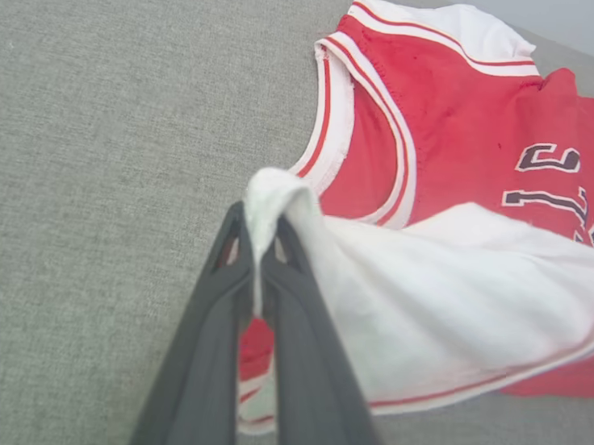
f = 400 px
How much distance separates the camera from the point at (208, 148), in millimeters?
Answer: It's roughly 207 millimeters from the lens.
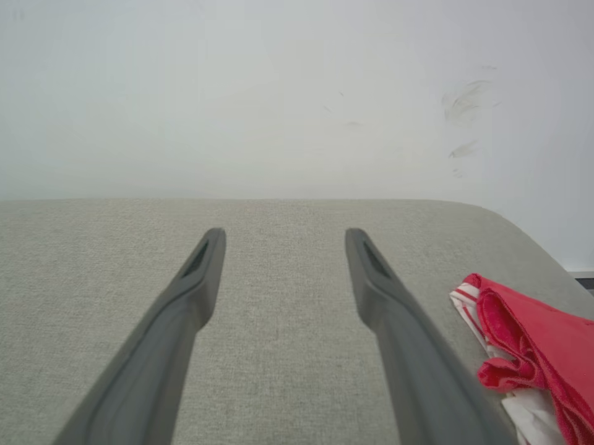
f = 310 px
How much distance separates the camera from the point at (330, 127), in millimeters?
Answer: It's roughly 554 millimeters from the lens.
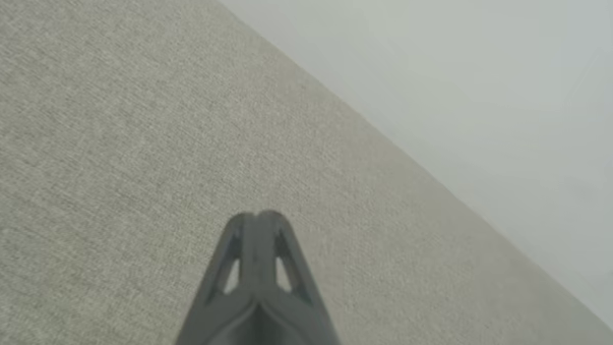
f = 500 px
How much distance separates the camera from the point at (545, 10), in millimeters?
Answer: It's roughly 605 millimeters from the lens.
